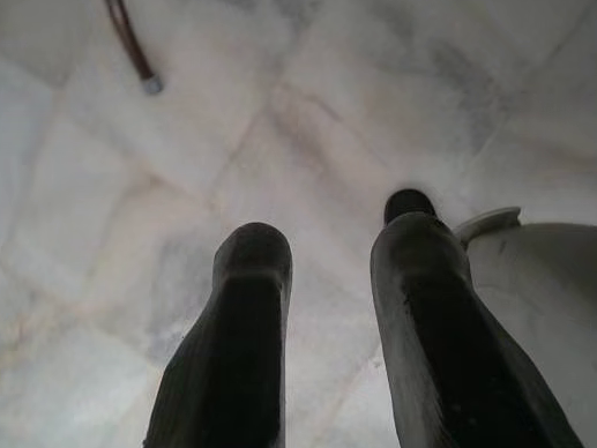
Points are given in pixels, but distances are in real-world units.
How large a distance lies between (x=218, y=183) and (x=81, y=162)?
0.656 feet

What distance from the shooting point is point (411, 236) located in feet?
0.289

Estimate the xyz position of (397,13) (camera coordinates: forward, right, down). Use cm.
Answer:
(57.9, 12.3, -26.1)

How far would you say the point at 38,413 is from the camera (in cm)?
70.7

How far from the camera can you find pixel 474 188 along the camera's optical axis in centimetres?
58.7

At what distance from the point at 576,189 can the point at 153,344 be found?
59.8 cm

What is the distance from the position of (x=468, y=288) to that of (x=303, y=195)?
544 mm

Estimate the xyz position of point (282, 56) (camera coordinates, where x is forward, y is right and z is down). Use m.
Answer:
(0.601, -0.021, -0.215)

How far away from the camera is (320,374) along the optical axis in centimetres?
63.9

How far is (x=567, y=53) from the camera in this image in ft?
1.842

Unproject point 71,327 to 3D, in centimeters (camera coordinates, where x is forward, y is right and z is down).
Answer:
(68.3, -33.4, 15.2)

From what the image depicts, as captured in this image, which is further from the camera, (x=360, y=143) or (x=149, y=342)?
(x=149, y=342)

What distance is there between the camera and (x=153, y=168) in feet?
2.096

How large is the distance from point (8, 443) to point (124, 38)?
63.2 centimetres

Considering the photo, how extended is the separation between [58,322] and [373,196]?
491 mm

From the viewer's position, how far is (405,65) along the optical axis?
1.916 ft

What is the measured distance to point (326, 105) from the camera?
0.601 meters

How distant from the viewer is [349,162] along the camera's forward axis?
604 mm

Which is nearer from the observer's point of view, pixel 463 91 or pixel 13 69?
pixel 463 91

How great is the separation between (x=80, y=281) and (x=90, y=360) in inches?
4.71
